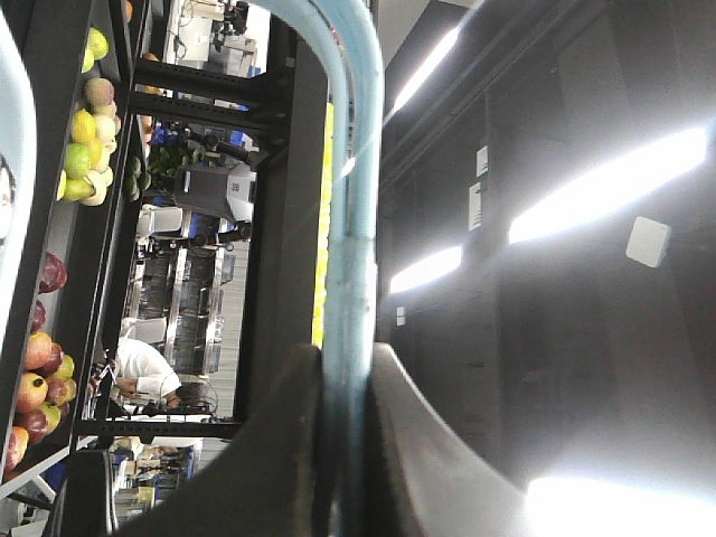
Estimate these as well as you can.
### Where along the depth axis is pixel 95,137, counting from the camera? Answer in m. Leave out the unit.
1.438

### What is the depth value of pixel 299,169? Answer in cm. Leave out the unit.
156.8

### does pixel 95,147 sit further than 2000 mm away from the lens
no

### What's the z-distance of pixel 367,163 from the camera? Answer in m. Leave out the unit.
0.123

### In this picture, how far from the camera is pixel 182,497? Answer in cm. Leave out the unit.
6.6

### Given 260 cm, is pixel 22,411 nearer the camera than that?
yes

